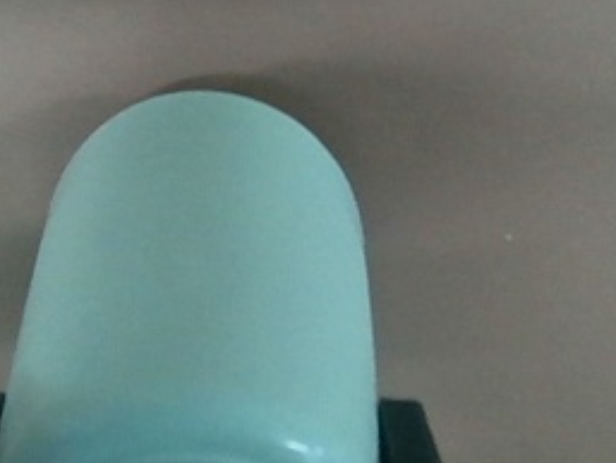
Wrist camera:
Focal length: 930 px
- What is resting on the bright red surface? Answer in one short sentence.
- The surface isn't bright red; it is a plain brownish grey.
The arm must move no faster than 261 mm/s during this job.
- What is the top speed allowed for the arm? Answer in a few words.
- 261 mm/s
- Give the 3D distance separating the spot at (576, 193) and the pale green cup located at (185, 368). Measure in cm.
- Looks like 12.3 cm.
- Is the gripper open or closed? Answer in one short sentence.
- It is open, with its dark fingertips apart at the bottom of the photo.
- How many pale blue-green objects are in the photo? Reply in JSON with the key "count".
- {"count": 1}
